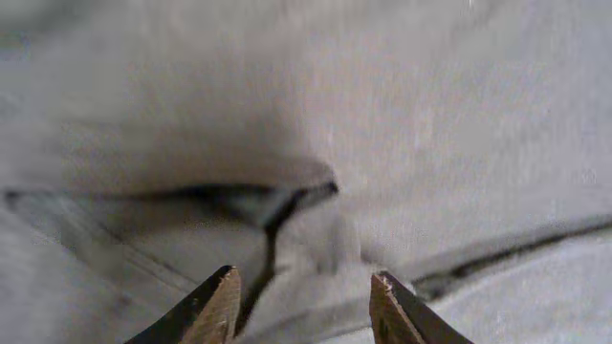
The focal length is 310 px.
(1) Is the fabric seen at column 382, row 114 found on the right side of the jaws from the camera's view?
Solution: Yes.
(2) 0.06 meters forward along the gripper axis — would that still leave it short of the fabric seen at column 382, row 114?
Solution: Yes.
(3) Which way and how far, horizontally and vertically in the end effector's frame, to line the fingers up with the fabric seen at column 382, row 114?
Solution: Right by 0.041 meters; up by 0.027 meters.
